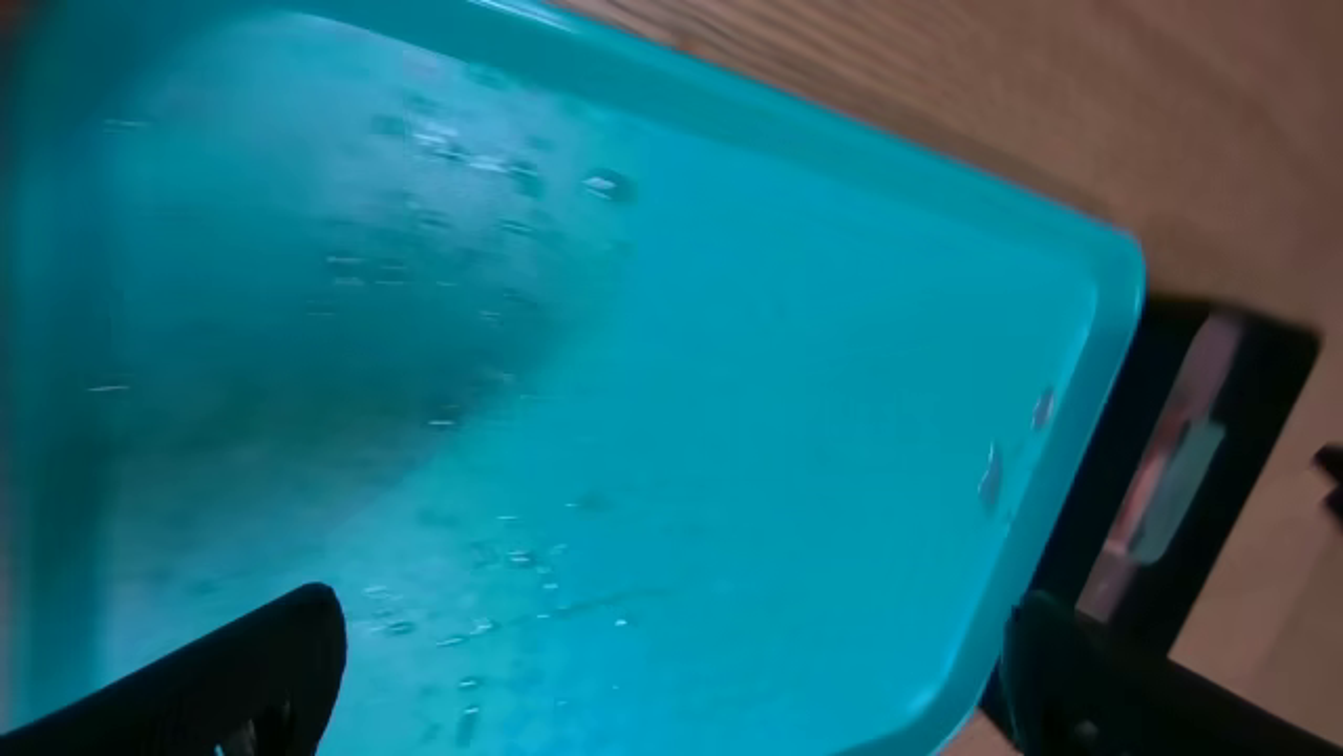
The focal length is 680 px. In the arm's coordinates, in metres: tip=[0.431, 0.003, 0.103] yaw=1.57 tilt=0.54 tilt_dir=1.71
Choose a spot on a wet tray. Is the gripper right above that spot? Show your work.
Wet tray: at (632, 358)
Where the gripper would land: (465, 375)
Gap right in the image ≈ 0.050 m
Gap up in the image ≈ -0.005 m, ignoring height (the point only appears above the landing spot because of the viewpoint)
Image right, in the arm's axes = (cos(yaw), sin(yaw)) = (cos(1.57), sin(1.57)) = (0.001, 1.000)
Image up, in the arm's axes = (-sin(yaw), cos(yaw)) = (-1.000, 0.001)
Move = gap right × image right + gap up × image up = 0.050 × (0.001, 1.000) + (-0.005) × (-1.000, 0.001) = (0.005, 0.050) m
Goal = tip + move = (0.431, 0.003) + (0.005, 0.050) = (0.436, 0.053) m
Distance to move = √(0.005² + 0.050²) = 0.050 m
Lined up (within 0.02 m)? 0.050 ≥ 0.02, so no
